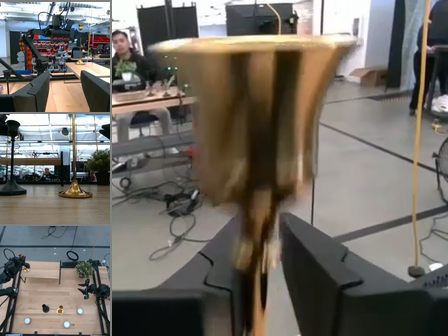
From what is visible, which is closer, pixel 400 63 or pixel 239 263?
pixel 239 263

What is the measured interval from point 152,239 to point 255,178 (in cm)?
217.5

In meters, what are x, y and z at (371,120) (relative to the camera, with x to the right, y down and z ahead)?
(1.300, -0.680, 4.638)

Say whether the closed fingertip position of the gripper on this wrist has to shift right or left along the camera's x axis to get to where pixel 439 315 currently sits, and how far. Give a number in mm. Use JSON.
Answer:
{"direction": "right", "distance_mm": 26}

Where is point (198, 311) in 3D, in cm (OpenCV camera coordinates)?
(-1.0, 1.7, 3.4)

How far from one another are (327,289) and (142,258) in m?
2.017

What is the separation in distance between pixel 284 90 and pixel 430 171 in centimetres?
328.7

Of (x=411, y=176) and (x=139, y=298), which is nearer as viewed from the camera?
(x=139, y=298)

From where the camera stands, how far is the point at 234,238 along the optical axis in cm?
8.2

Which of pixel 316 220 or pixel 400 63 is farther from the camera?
pixel 400 63

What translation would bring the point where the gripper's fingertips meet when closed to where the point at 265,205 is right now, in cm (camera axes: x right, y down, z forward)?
(0.4, -1.1, -3.9)

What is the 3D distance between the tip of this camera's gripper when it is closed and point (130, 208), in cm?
258.0

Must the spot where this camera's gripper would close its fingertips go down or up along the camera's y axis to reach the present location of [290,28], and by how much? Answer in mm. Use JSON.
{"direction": "up", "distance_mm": 1192}

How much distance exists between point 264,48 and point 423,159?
11.642ft

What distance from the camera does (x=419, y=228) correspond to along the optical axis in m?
2.202

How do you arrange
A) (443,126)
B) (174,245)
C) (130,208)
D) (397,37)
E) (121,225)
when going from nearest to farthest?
(174,245) < (121,225) < (130,208) < (443,126) < (397,37)

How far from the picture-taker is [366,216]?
232.8cm

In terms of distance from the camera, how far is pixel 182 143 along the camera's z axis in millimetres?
2413

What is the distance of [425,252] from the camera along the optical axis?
1963 millimetres

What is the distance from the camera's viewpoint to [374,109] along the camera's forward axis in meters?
5.273

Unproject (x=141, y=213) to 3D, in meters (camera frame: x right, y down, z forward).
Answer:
(-1.119, 0.367, 2.297)

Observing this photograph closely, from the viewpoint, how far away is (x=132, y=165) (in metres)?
2.522

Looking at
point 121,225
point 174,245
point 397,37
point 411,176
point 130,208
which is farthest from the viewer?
point 397,37

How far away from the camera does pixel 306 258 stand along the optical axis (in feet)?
0.256

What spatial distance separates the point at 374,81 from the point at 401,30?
3.260 ft

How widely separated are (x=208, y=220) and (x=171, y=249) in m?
0.398

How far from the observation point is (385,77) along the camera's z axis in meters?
6.207
